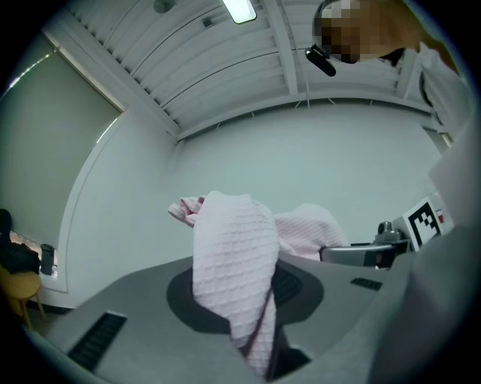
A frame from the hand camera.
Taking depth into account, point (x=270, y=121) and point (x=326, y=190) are 1002 millimetres apart.
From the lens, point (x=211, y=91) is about 1150 millimetres away.
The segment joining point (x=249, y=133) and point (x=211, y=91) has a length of 784 millimetres.
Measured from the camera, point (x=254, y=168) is 1017 millimetres away.
